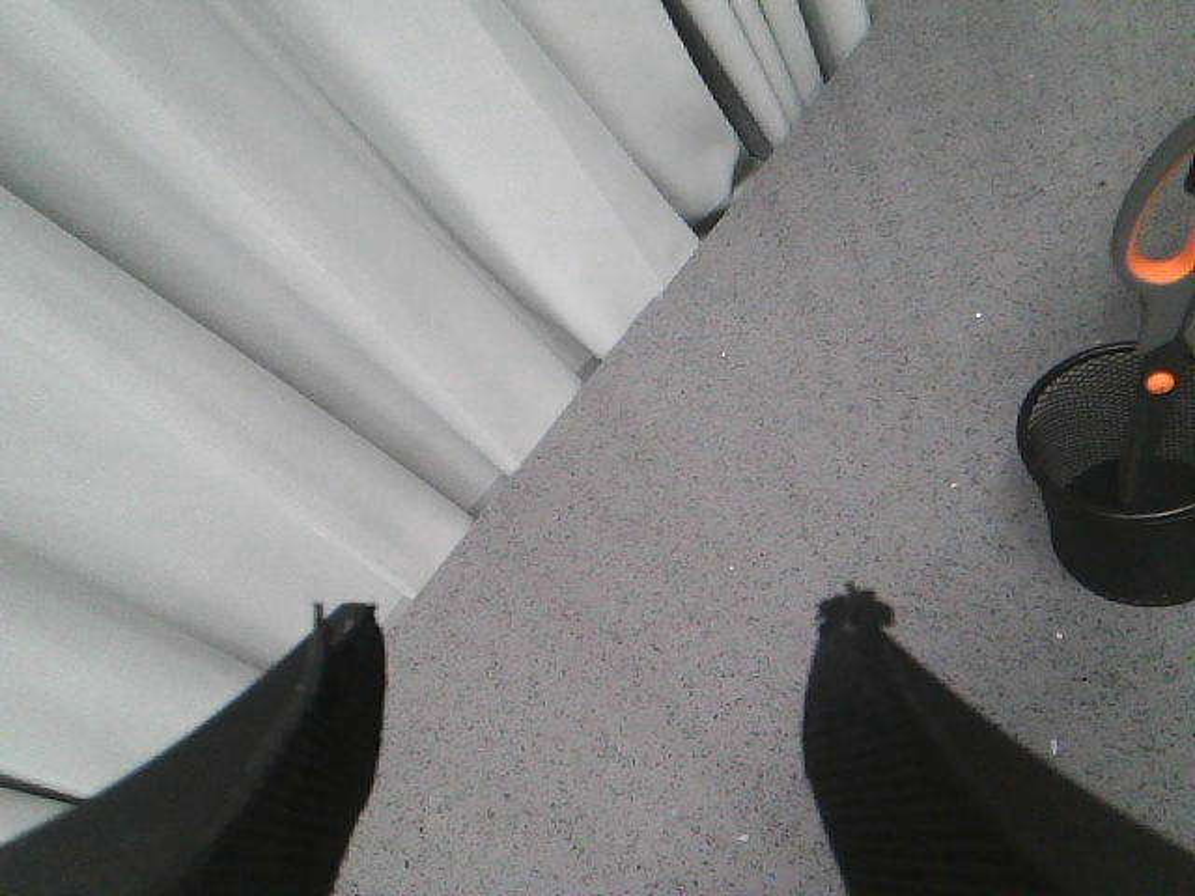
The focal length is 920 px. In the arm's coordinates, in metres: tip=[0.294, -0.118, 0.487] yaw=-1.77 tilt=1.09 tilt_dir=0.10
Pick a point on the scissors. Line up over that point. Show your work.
Scissors: pixel (1164, 280)
Spot straight below the gripper: below the image
Error right in the image ~ 0.124 m
Error up in the image ~ 0.201 m
Image right, in the arm's axes = (cos(yaw), sin(yaw)) = (cos(-1.77), sin(-1.77)) = (-0.198, -0.980)
Image up, in the arm's axes = (-sin(yaw), cos(yaw)) = (0.980, -0.198)
Move = error right * image right + error up * image up = 0.124 * (-0.198, -0.980) + 0.201 * (0.980, -0.198) = (0.172, -0.161) m
Target = tip + move = (0.294, -0.118) + (0.172, -0.161) = (0.466, -0.279) m
Length of the move = sqrt(0.172**2 + (-0.161)**2) = 0.236 m
Lined up to begin with (within 0.02 m)? 0.236 >= 0.02, so no
